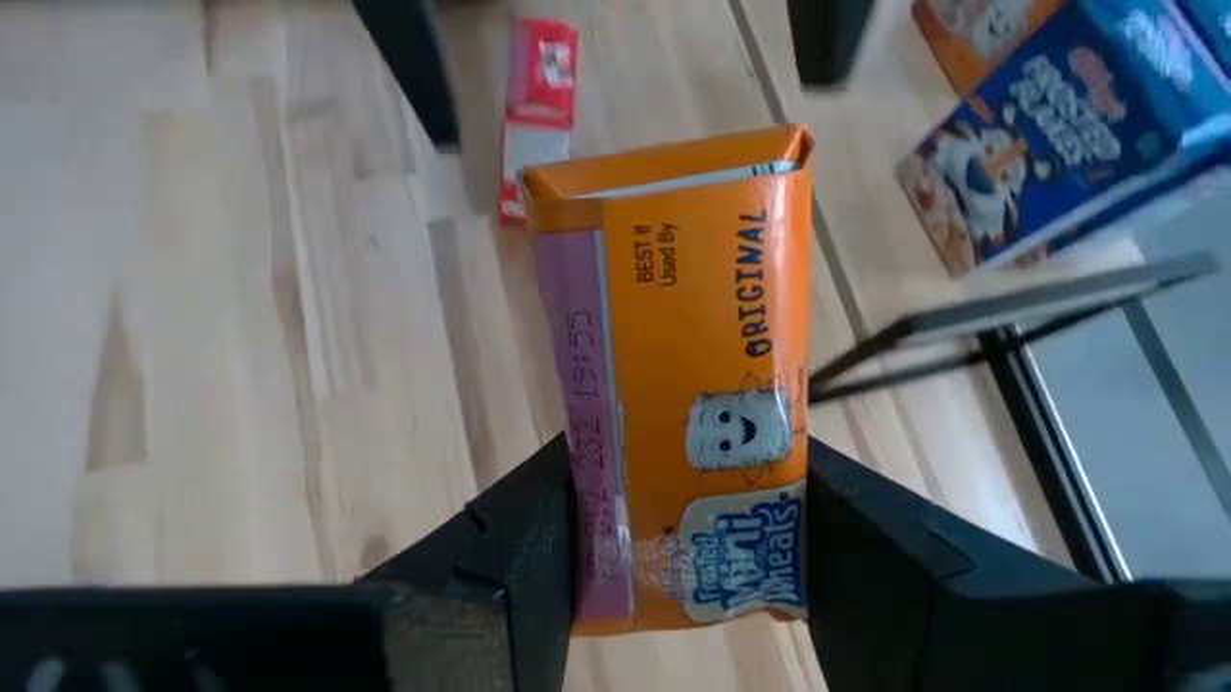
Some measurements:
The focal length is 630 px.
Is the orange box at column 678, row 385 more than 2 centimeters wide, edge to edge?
Yes.
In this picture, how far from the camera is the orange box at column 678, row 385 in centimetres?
8.0
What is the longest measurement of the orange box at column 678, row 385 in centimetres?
6.7
